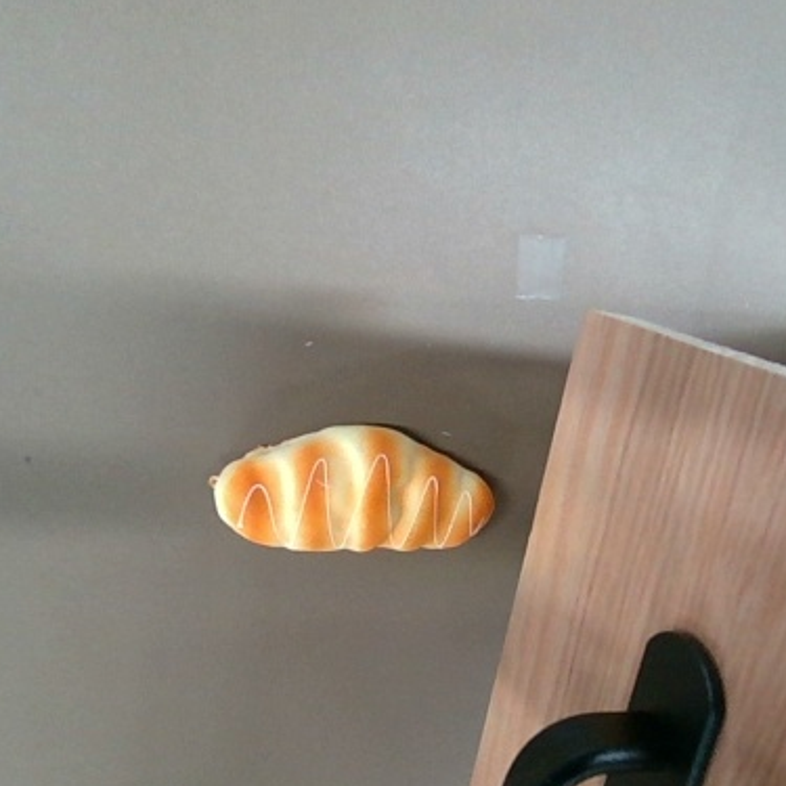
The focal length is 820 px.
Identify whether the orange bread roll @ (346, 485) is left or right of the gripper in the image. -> left
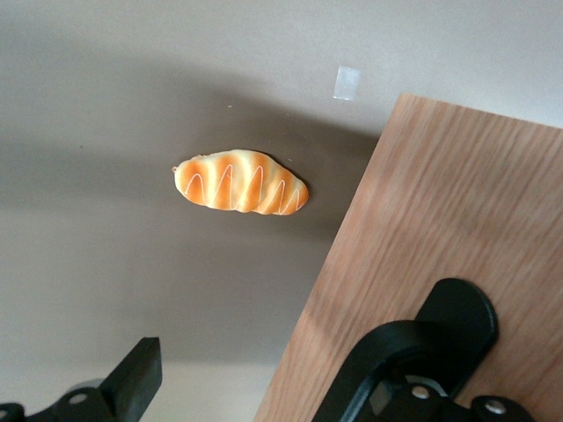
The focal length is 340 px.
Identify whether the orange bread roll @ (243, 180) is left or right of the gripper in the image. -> left
